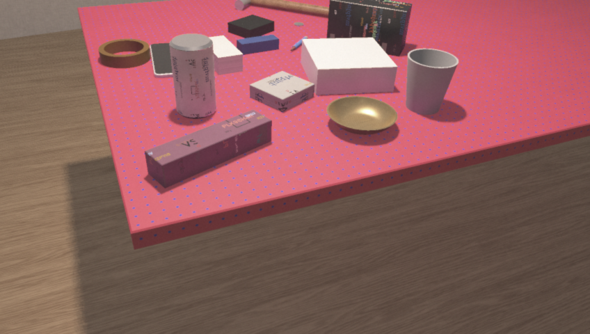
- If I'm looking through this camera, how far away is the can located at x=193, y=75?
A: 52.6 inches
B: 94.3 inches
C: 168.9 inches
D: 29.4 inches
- D
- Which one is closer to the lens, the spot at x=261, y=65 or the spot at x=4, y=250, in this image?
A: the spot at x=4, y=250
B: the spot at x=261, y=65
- B
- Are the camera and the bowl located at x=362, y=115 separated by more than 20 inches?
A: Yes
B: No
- A
